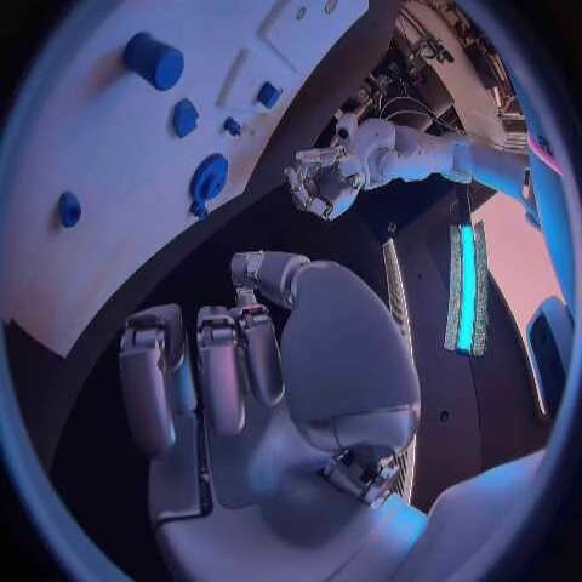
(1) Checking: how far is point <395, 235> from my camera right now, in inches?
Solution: Approximately 90.4 in.
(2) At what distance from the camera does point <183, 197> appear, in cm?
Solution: Approximately 17.0 cm.
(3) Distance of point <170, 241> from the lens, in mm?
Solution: Approximately 218 mm.
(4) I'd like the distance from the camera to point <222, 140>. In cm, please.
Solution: Approximately 15.8 cm.
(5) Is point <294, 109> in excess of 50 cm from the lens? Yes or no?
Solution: No.
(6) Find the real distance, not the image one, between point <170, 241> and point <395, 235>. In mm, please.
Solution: Approximately 2962 mm.
